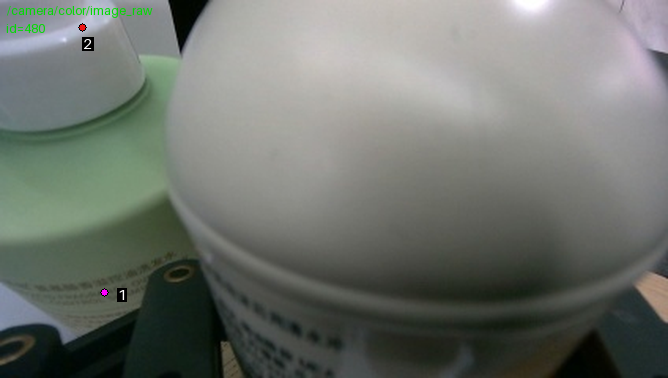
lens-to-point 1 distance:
3.4 inches
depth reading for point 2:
2.9 inches
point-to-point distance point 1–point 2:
2.4 inches
